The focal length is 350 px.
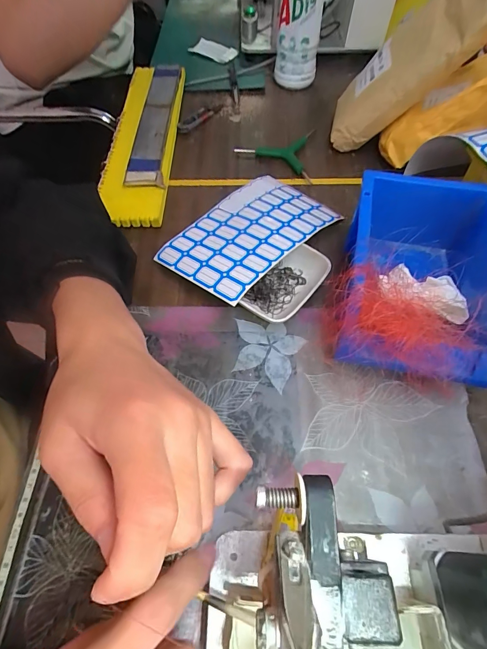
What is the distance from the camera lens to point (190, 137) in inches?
19.98

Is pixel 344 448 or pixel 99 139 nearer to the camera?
pixel 344 448

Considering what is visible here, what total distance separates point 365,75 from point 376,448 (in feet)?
1.517

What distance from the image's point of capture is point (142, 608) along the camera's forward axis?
0.497 feet

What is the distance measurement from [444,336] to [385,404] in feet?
0.245

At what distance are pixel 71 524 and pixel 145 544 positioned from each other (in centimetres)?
18.2

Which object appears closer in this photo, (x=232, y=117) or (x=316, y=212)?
(x=316, y=212)

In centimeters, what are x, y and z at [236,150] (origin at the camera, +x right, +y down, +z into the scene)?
(-1.0, -24.0, 47.8)

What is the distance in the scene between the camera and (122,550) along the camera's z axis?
0.370 feet

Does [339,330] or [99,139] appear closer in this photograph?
[339,330]

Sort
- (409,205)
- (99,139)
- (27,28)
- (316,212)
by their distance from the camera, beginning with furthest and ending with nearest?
(99,139)
(27,28)
(316,212)
(409,205)

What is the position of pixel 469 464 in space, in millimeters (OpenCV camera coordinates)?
(175, 108, 269)

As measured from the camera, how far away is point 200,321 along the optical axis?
33.7cm

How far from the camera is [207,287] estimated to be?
333 millimetres

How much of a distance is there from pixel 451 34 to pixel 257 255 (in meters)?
0.295

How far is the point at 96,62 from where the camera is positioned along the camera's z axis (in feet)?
2.239

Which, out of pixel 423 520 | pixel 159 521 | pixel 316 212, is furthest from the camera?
pixel 316 212

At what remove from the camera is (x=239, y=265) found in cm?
34.0

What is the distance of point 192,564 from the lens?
17.6 centimetres

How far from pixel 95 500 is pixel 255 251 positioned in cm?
26.5

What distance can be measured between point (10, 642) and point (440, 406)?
13.70 inches

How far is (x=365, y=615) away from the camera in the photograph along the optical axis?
12.5 cm

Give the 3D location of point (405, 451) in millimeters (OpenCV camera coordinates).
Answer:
(129, 101, 277)
